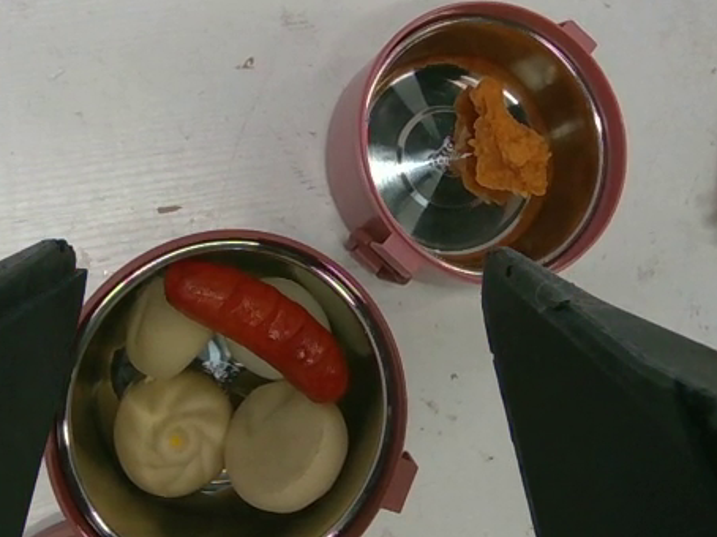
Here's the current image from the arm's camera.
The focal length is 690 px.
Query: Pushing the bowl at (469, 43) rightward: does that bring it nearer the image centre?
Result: No
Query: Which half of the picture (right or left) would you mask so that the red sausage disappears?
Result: Left
